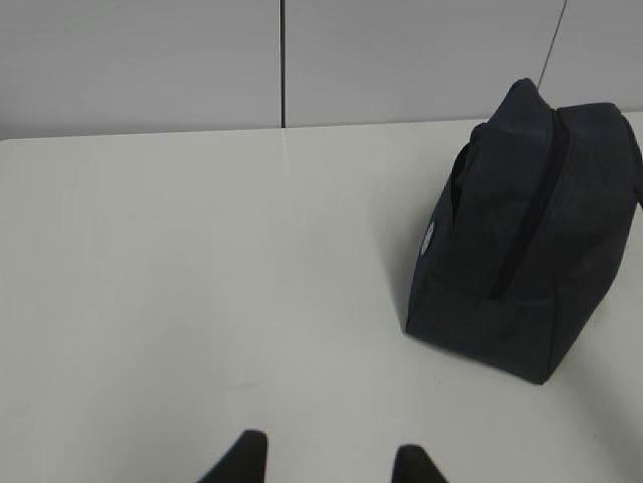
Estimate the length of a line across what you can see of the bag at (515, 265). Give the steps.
True span: about 20.3 cm
Edges: (479, 360), (577, 106)
Span in the image = sqrt((577 - 479)^2 + (360 - 106)^2) = 272 px
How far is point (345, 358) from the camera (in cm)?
40.2
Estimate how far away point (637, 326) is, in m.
0.43
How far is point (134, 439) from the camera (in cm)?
35.0
